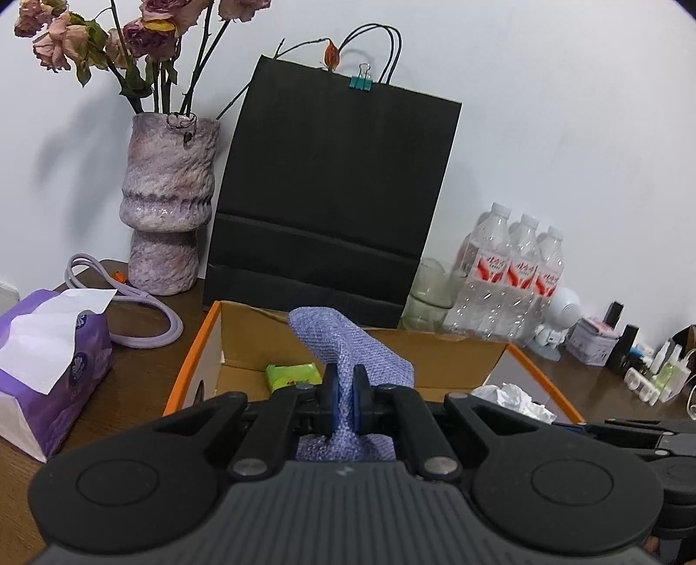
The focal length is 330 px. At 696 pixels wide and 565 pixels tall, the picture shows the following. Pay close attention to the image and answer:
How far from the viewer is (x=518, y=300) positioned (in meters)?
0.493

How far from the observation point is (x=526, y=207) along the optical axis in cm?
48.4

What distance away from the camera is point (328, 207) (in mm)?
367

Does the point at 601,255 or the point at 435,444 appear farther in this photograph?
the point at 601,255

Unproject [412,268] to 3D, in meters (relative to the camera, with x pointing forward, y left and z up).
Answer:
(0.388, -0.080, 0.029)

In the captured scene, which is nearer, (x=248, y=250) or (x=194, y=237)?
(x=248, y=250)

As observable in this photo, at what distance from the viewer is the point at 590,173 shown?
0.459 meters

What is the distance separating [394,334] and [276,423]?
0.249 meters

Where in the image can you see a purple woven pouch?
[348,348]

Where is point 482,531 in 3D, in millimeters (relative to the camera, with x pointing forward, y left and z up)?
(39, -23, -39)

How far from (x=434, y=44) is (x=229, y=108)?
323 mm

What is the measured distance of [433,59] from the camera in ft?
1.270

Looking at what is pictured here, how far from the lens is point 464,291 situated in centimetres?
48.4

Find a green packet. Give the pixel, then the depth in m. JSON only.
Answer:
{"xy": [294, 375], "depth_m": 0.288}

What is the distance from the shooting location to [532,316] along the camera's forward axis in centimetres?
51.2

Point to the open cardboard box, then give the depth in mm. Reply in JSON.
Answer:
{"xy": [192, 361], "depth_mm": 193}

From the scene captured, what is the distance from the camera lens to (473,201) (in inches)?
18.90

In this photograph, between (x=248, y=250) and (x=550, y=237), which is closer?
(x=248, y=250)

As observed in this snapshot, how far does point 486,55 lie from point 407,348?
18.57 inches

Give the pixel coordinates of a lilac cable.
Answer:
(175, 324)

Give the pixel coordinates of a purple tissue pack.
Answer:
[48,361]

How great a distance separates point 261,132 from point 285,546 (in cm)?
37.6
